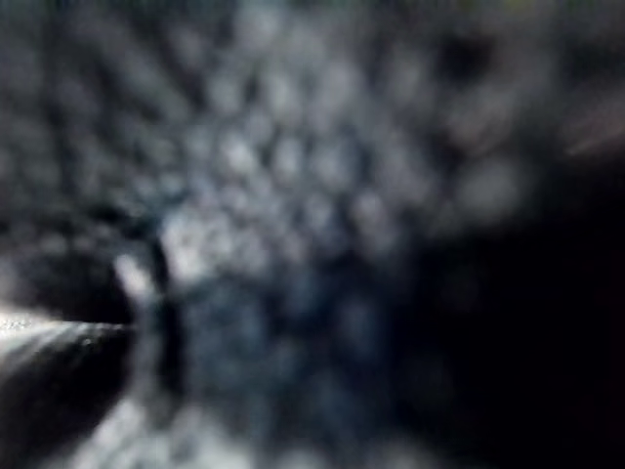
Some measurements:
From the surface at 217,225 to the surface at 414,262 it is 1 in.
